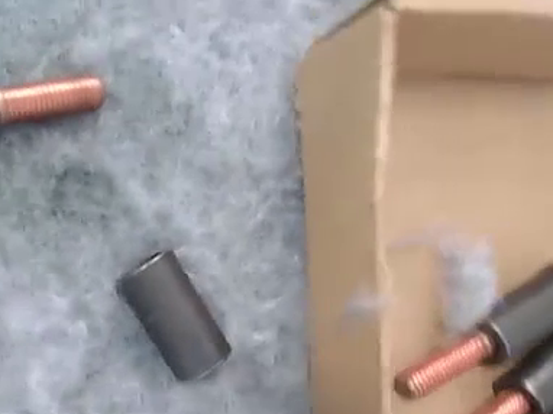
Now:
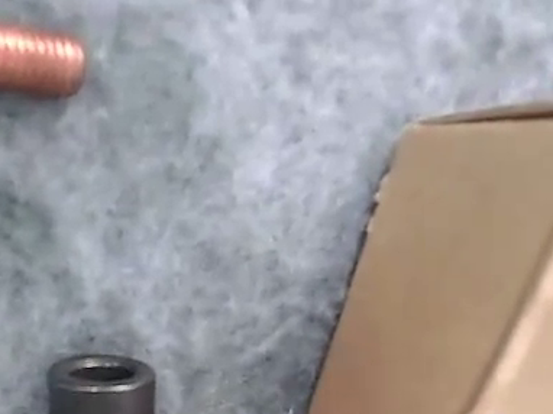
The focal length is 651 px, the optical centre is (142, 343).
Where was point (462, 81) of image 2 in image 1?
[324, 21]
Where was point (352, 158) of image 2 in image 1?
[274, 90]
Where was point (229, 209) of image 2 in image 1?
[210, 143]
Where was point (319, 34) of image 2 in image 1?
[225, 26]
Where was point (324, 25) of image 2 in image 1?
[227, 20]
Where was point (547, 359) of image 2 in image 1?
[460, 176]
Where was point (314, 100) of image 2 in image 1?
[238, 64]
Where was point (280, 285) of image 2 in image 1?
[258, 181]
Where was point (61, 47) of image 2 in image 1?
[88, 82]
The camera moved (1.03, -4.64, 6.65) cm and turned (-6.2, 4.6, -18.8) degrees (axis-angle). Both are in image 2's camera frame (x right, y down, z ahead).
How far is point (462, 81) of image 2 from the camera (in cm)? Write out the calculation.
In image 1: (324, 21)
Lens distortion: small
With the camera's turn undone = (324, 21) rotated by (6.2, -4.6, 18.8) degrees = (386, 11)
Shift in x = 386 - 462 = -76 px
Pixels from centre = 386 - 142 = 244 px
Depth = (focal length * move right - pixels from centre * move ahead) / shift = (651 * 1.03 - 244 * 6.65) / (-76) = (670.53 - 1622.6) / (-76) = -952.07 / (-76) = 12.5 cm
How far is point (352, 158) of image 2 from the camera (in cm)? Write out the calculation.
In image 1: (274, 90)
Lens distortion: small
With the camera's turn undone = (274, 90) rotated by (6.2, -4.6, 18.8) degrees = (314, 62)
Shift in y = 62 - 158 = -96 px
Pixels from centre = 62 - 343 = -281 px
Depth = (focal length * move down - pixels from centre * move ahead) / shift = (651 * (-4.64) - (-281) * 6.65) / (-96) = (-3020.64 - (-1868.65)) / (-96) = -1151.99 / (-96) = 12.0 cm
